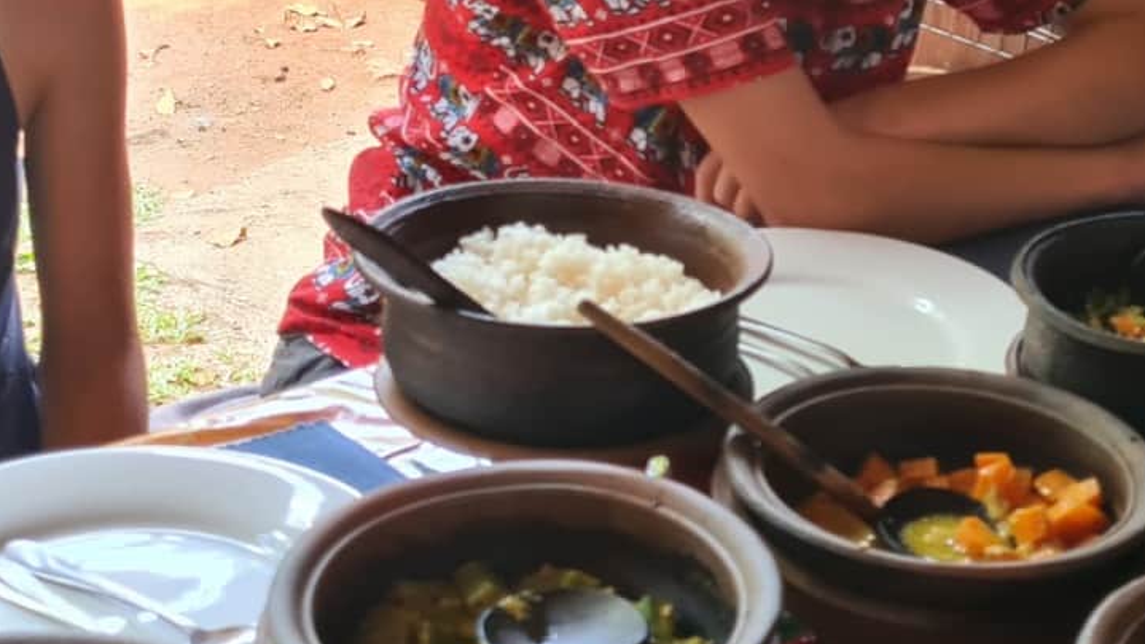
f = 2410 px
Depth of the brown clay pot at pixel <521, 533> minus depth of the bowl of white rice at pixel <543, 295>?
-0.18 m
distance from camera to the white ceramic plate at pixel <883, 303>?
1.41 m
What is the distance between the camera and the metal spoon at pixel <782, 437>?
1.10 m
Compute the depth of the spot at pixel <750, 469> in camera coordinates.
1.10 m
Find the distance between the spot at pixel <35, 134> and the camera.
1.52 m
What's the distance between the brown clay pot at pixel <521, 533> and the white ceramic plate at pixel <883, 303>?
0.42 m
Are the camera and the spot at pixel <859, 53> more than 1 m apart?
yes
